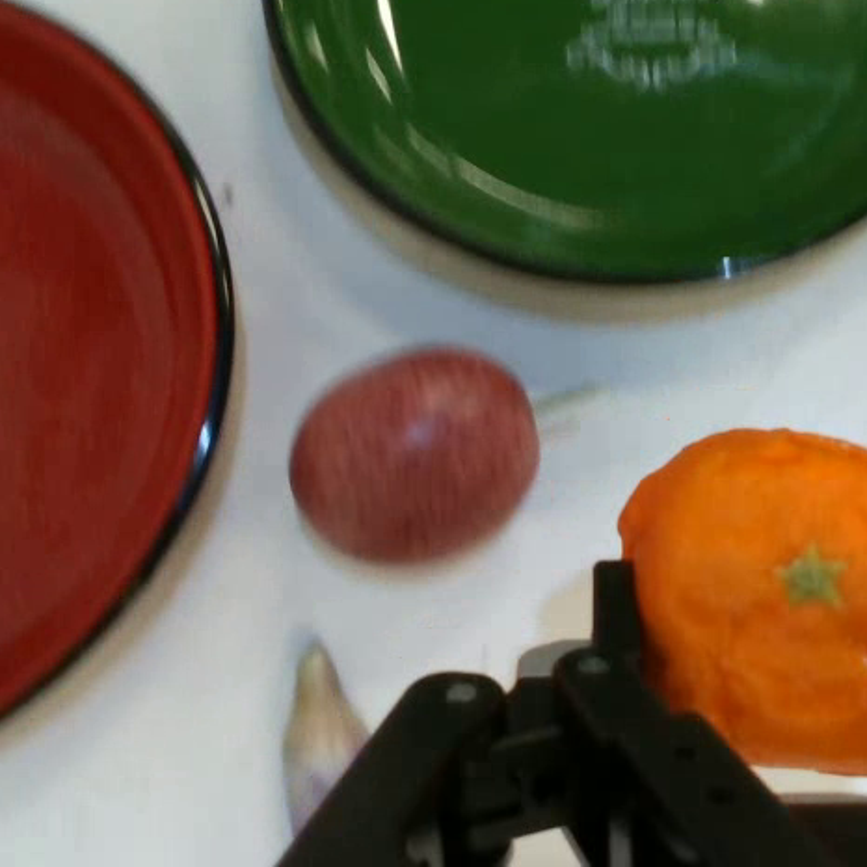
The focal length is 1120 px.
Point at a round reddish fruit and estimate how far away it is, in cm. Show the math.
Pixel: (417, 453)
Edge pixels: (297, 504), (530, 411)
Apparent span = sqrt((530 - 297)^2 + (504 - 411)^2) = 251 px
True span ≈ 6.5 cm
Depth = focal length * true span / apparent span = 1120 * 6.5 / 251 = 29.0 cm
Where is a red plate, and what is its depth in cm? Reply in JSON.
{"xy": [106, 266], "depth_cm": 34.0}
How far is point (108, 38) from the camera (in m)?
0.37
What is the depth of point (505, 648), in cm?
32.1
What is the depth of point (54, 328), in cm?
34.0
